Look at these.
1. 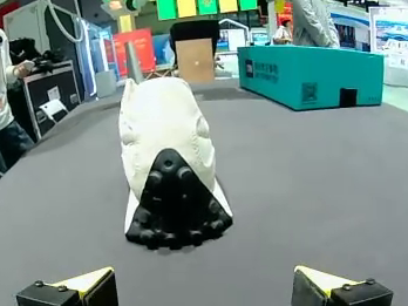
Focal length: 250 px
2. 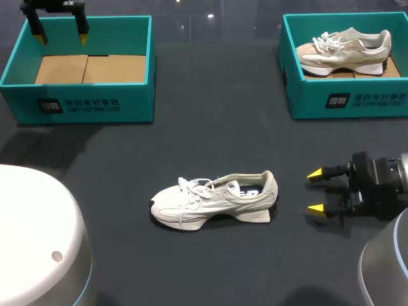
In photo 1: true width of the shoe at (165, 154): 0.069 m
